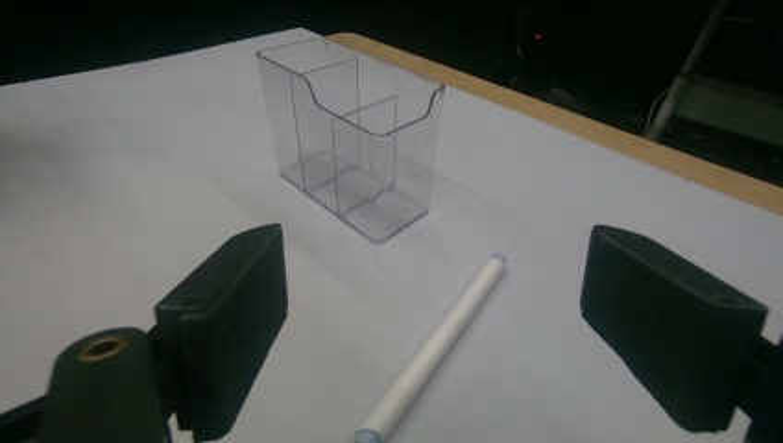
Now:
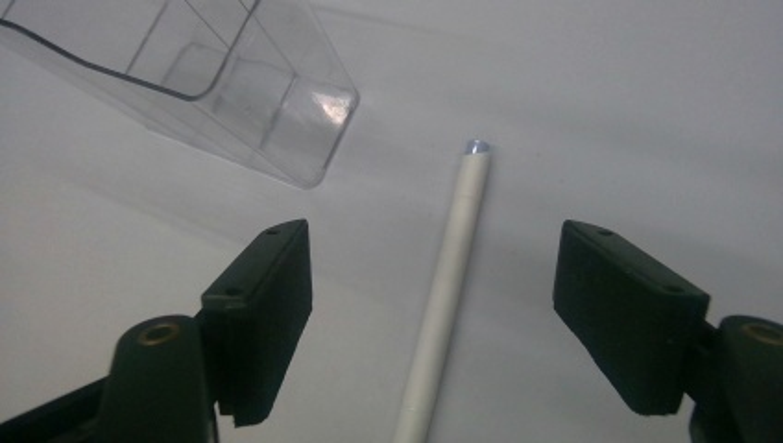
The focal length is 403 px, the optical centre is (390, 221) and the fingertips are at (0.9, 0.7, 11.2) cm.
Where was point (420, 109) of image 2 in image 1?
[465, 231]
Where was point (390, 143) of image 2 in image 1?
[439, 241]
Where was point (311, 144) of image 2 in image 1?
[385, 222]
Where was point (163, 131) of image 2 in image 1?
[290, 179]
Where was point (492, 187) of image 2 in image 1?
[501, 284]
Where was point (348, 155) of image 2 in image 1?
[408, 237]
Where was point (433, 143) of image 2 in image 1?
[468, 249]
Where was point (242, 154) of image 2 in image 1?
[337, 210]
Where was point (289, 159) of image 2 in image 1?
[366, 224]
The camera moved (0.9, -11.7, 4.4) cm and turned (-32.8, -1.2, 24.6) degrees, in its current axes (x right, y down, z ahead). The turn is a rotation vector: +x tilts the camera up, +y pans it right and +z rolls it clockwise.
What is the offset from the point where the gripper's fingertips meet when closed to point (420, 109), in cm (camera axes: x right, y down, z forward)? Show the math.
In image 1: (465, 231)
Lens distortion: small
With the camera's turn undone = (465, 231) rotated by (32.8, 1.2, -24.6) degrees = (429, -62)
Shift in y = -62 − 109 = -171 px
Pixels from centre = -62 − 221 = -283 px
Depth = (focal length × move down − pixels from centre × move ahead) ÷ shift = (403 × (-11.7) − (-283) × 4.4) ÷ (-171) = (-4715.1 − (-1245.2)) ÷ (-171) = -3469.9 ÷ (-171) = 20.3 cm
Right of the camera = (x − centre x) × depth ÷ focal length = (420 − 390) × 20.3 ÷ 403 = 1.5 cm
Down from the camera = (y − centre y) × depth ÷ focal length = (109 − 221) × 20.3 ÷ 403 = -5.6 cm
From the fingertips = (right, down, depth) − fingertips = (1.5, -5.6, 20.3) − (0.9, 0.7, 11.2) = (0.6, -6.3, 9.1) cm
Is that point where the fingertips would close? no
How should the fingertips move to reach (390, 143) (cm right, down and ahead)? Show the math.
In image 1: (439, 241)
Lens distortion: small
With the camera's turn undone = (439, 241) rotated by (32.8, 1.2, -24.6) degrees = (405, -34)
Shift in y = -34 − 143 = -177 px
Pixels from centre = -34 − 221 = -255 px
Depth = (focal length × move down − pixels from centre × move ahead) ÷ shift = (403 × (-11.7) − (-255) × 4.4) ÷ (-177) = (-4715.1 − (-1122)) ÷ (-177) = -3593.1 ÷ (-177) = 20.3 cm
Right of the camera = (x − centre x) × depth ÷ focal length = (390 − 390) × 20.3 ÷ 403 = 0.0 cm
Down from the camera = (y − centre y) × depth ÷ focal length = (143 − 221) × 20.3 ÷ 403 = -3.9 cm
From the fingertips = (right, down, depth) − fingertips = (0.0, -3.9, 20.3) − (0.9, 0.7, 11.2) = (-0.9, -4.6, 9.1) cm
Is that point where the fingertips would close? no
